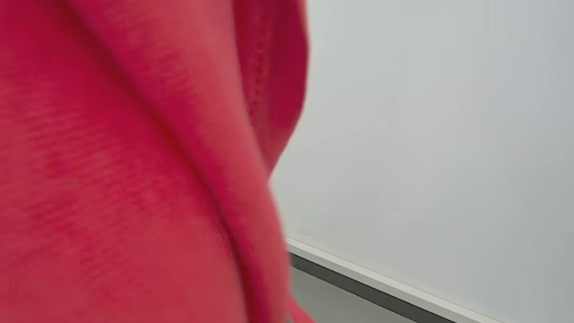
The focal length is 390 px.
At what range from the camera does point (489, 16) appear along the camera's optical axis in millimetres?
453

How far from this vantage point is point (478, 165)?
0.529 m

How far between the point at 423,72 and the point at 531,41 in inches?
4.37

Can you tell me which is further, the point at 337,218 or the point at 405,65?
the point at 337,218

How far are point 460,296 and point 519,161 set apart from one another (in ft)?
0.832

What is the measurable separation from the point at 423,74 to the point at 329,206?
0.933 ft

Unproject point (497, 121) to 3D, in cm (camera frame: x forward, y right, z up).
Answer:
(49.4, 24.1, 4.4)

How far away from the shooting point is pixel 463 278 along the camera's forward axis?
618 mm

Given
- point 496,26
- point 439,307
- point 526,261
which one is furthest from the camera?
point 439,307

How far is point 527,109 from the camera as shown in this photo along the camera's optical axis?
0.470m

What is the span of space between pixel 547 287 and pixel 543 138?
22.1 centimetres

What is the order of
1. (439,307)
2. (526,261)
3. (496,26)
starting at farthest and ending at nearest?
(439,307) > (526,261) > (496,26)

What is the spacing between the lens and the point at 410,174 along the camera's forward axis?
0.591 metres

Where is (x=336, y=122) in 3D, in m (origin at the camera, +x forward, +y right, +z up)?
(0.618, 0.069, 0.058)

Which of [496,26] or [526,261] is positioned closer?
[496,26]

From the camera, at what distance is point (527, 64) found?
453mm

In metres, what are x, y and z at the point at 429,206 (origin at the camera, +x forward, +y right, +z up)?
(0.598, 0.205, -0.069)

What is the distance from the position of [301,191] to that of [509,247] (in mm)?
335

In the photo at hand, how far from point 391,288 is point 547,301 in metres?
0.227

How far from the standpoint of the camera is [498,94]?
1.579ft

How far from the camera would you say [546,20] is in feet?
1.404

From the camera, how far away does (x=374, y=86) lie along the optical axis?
55.8 cm
